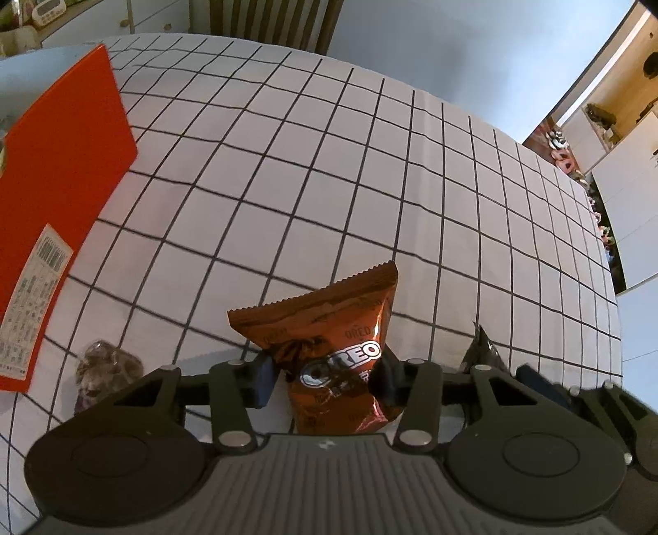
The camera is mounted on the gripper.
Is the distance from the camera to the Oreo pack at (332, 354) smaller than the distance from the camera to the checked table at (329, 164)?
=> yes
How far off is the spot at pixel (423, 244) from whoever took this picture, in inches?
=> 8.6 in
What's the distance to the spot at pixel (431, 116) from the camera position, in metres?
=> 0.287 m
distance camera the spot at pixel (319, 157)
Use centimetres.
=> 22.9 cm
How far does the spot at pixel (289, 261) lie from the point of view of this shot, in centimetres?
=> 19.2 cm
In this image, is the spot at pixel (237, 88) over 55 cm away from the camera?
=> no
